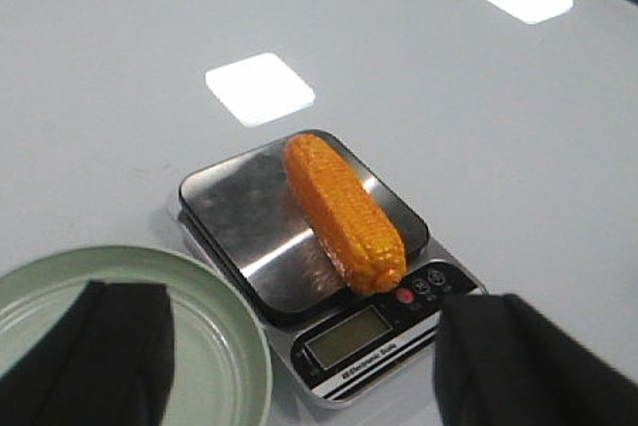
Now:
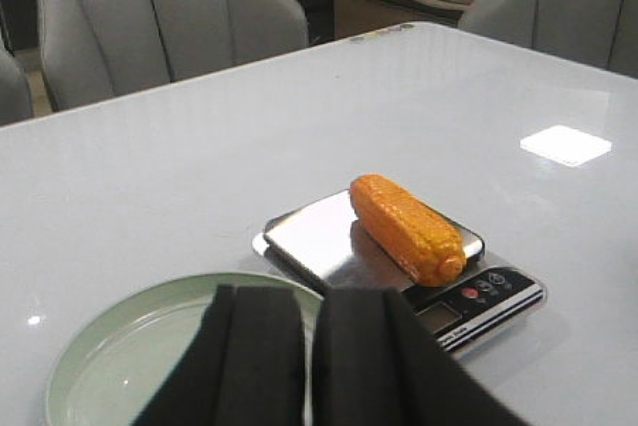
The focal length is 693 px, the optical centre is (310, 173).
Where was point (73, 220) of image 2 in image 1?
out of view
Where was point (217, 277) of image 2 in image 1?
[119, 250]
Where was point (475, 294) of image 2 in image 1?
[410, 298]
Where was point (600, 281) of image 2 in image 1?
[547, 278]
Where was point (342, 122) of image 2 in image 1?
[291, 21]
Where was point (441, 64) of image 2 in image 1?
out of view
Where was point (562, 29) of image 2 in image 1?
out of view
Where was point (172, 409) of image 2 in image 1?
on the gripper
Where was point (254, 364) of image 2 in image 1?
on the gripper
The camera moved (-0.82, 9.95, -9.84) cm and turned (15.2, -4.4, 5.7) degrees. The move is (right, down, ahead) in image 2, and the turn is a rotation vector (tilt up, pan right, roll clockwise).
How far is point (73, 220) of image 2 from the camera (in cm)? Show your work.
Same point in image 1: out of view, so can't triangulate
Depth ≈ 66.6 cm
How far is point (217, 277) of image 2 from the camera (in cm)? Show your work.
Same point in image 1: (119, 250)
Lens distortion: small
With the camera's turn undone = (119, 250) rotated by (-15.2, 4.4, -5.7) degrees = (182, 461)
Disparity in y = 461 - 277 = 184 px
Pixels from centre = 461 - 173 = 288 px
Depth = (focal length × move down - pixels from centre × move ahead) / disparity = (693 × 9.95 - 288 × (-9.84)) / 184 = (6895.35 - (-2833.92)) / 184 = 9729.27 / 184 = 52.9 cm
